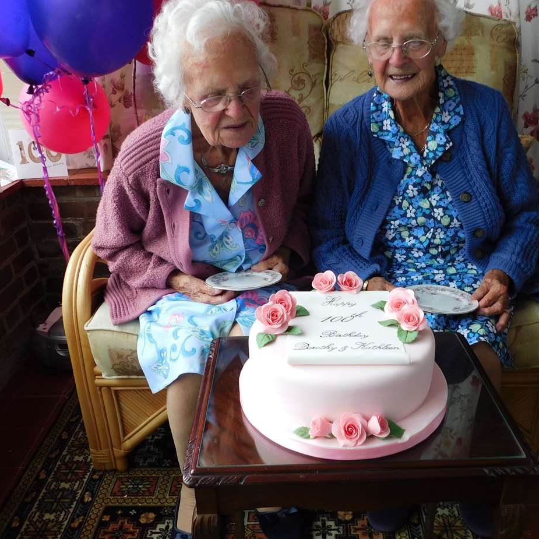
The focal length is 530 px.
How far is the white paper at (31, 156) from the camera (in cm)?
212.9
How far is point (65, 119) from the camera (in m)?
1.67
